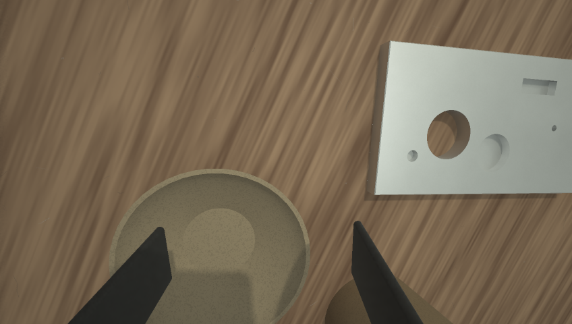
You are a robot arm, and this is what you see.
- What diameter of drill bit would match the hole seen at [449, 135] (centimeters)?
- 3.2 centimeters.
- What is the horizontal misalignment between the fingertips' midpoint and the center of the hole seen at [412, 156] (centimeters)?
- 10.4 centimeters.
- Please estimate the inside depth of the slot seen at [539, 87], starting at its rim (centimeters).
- 0.5 centimeters.
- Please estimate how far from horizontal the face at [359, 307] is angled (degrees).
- 85 degrees.
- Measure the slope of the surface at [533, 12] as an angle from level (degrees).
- 0 degrees.
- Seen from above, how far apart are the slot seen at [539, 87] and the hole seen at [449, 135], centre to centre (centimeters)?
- 7.1 centimeters.
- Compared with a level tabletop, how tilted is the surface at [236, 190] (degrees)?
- 41 degrees.
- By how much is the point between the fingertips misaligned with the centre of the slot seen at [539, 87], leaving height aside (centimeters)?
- 20.3 centimeters.
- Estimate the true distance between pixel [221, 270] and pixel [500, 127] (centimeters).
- 20.5 centimeters.
